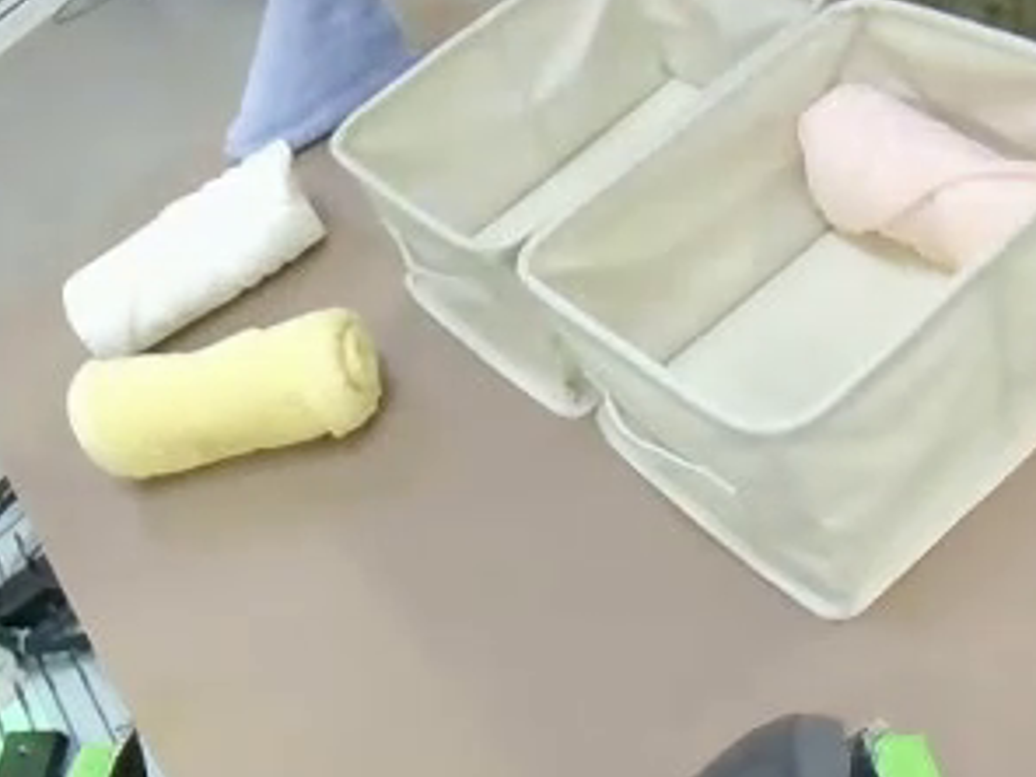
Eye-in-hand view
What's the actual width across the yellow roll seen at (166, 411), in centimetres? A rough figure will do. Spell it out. Seven centimetres
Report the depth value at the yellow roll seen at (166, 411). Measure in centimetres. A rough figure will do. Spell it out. Eighty-four centimetres
